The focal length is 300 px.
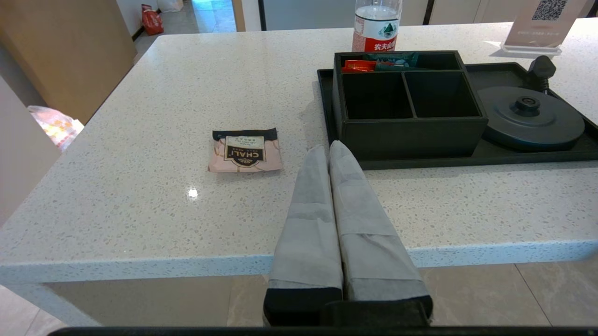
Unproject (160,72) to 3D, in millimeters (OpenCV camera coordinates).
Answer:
(-267, -195, 574)

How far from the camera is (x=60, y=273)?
30.7cm

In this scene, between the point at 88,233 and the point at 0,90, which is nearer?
the point at 88,233

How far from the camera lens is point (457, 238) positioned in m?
0.31

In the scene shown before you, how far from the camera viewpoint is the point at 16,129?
1366 millimetres

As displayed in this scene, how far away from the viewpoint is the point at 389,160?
0.36 meters

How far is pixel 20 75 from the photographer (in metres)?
1.54

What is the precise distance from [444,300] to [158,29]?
134.51 inches

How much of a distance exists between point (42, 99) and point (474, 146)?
2117 mm

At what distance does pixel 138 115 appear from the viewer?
0.47 metres

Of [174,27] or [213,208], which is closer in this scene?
[213,208]

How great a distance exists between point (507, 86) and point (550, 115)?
86mm

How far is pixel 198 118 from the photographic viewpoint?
463 mm

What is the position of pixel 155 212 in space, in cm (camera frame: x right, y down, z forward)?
(-16.3, 4.1, 34.1)

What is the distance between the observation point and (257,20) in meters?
1.79

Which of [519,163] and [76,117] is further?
[76,117]

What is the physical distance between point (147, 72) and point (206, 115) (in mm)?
208

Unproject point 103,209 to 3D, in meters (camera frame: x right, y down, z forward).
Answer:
(-0.225, 0.038, 0.344)

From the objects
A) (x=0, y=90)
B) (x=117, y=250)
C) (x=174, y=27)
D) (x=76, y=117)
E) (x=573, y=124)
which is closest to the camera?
(x=117, y=250)

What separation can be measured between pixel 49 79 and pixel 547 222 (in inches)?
84.71

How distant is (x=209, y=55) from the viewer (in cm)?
62.8

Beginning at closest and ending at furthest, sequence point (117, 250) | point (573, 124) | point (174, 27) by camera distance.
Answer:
1. point (117, 250)
2. point (573, 124)
3. point (174, 27)

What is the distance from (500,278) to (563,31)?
90.7 centimetres
